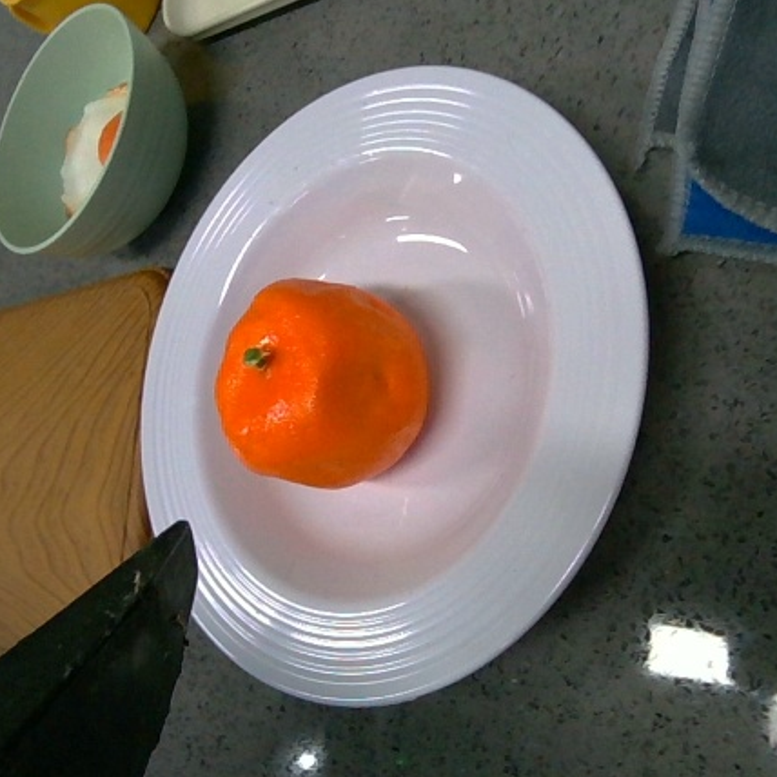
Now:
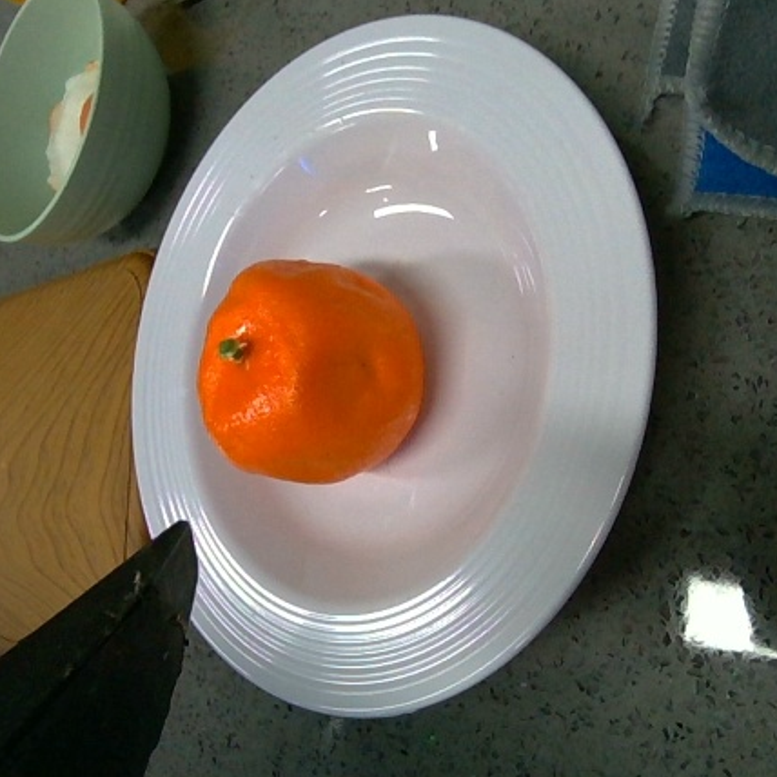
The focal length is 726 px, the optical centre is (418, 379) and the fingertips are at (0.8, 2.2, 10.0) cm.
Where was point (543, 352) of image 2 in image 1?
[544, 372]
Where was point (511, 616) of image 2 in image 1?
[506, 610]
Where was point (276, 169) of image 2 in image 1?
[296, 197]
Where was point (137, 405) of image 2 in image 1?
[146, 412]
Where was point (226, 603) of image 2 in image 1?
[227, 599]
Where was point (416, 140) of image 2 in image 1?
[431, 177]
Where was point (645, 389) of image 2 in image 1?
[636, 408]
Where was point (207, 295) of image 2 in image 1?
[222, 309]
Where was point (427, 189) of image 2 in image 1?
[439, 221]
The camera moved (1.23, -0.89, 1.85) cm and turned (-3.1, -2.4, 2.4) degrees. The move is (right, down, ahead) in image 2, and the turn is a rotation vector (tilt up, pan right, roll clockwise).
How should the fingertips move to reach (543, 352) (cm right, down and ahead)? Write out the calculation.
Same point in image 1: (544, 372)
Lens distortion: small
Without the rotation = (544, 372) rotated by (3.1, 2.4, -2.4) degrees = (575, 326)
Disparity in x = 575 − 543 = 32 px
Pixels from centre = 575 − 418 = 157 px
Depth = (focal length × move right − pixels from centre × move ahead) ÷ disparity = (726 × 1.23 − 157 × 1.85) ÷ 32 = (892.98 − 290.45) ÷ 32 = 602.53 ÷ 32 = 18.8 cm
Right of the camera = (x − centre x) × depth ÷ focal length = (543 − 418) × 18.8 ÷ 726 = 3.2 cm
Down from the camera = (y − centre y) × depth ÷ focal length = (352 − 379) × 18.8 ÷ 726 = -0.7 cm
From the fingertips = (right, down, depth) − fingertips = (3.2, -0.7, 18.8) − (0.8, 2.2, 10.0) = (2.4, -2.9, 8.8) cm
Between the fingers? no
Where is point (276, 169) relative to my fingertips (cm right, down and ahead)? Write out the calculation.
Same point in image 1: (296, 197)
Lens distortion: small
Without the rotation = (296, 197) rotated by (3.1, 2.4, -2.4) degrees = (317, 161)
Disparity in x = 317 − 276 = 41 px
Pixels from centre = 317 − 418 = -101 px
Depth = (focal length × move right − pixels from centre × move ahead) ÷ disparity = (726 × 1.23 − (-101) × 1.85) ÷ 41 = (892.98 − (-186.85)) ÷ 41 = 1079.83 ÷ 41 = 26.3 cm
Right of the camera = (x − centre x) × depth ÷ focal length = (276 − 418) × 26.3 ÷ 726 = -5.1 cm
Down from the camera = (y − centre y) × depth ÷ focal length = (169 − 379) × 26.3 ÷ 726 = -7.6 cm
From the fingertips = (right, down, depth) − fingertips = (-5.1, -7.6, 26.3) − (0.8, 2.2, 10.0) = (-5.9, -9.8, 16.3) cm
Between the fingers? no
